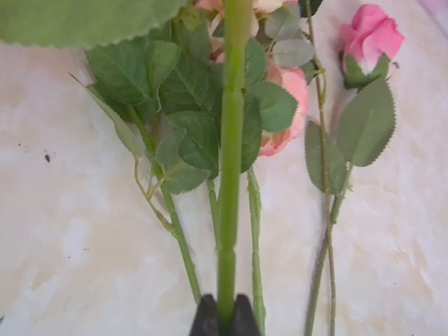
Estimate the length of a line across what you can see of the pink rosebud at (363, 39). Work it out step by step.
Actual size: about 4.0 cm
Opposite edges: (348, 24), (381, 57)
Size in the image = sqrt((381 - 348)^2 + (57 - 24)^2) = 47 px
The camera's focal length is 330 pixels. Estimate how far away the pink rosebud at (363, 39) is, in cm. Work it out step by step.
Distance = focal length * actual size / size in the image = 330 * 4.0 / 47 = 28.1 cm
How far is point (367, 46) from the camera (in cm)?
28.0
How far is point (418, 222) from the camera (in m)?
0.31
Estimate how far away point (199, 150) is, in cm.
20.3
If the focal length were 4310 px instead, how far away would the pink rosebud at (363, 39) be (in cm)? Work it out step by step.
Distance = focal length * actual size / size in the image = 4310 * 4.0 / 47 = 366.8 cm
